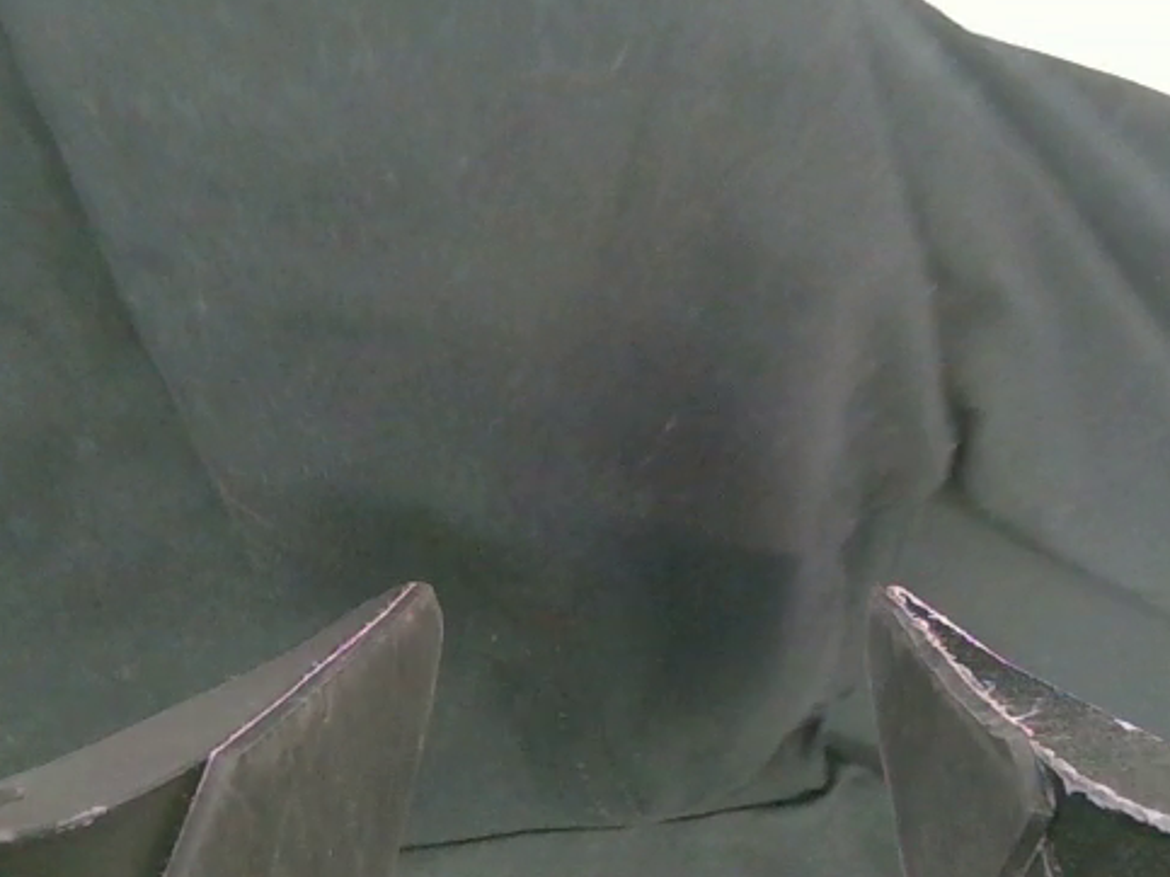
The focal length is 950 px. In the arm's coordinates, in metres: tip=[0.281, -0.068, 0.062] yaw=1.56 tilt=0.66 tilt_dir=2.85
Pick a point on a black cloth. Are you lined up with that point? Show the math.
Black cloth: at (536, 241)
Where the gripper would land if lowered vertically: (609, 521)
Error right in the image ≈ -0.014 m
Error up in the image ≈ 0.056 m
Image right, in the arm's axes = (cos(yaw), sin(yaw)) = (cos(1.56), sin(1.56)) = (0.011, 1.000)
Image up, in the arm's axes = (-sin(yaw), cos(yaw)) = (-1.000, 0.011)
Move = error right · image right + error up · image up = -0.014 · (0.011, 1.000) + 0.056 · (-1.000, 0.011) = (-0.056, -0.013) m
Goal = tip + move = (0.281, -0.068) + (-0.056, -0.013) = (0.225, -0.081) m
Distance to move = √((-0.056)² + (-0.013)²) = 0.057 m
Lined up (within 0.02 m)? 0.057 ≥ 0.02, so no
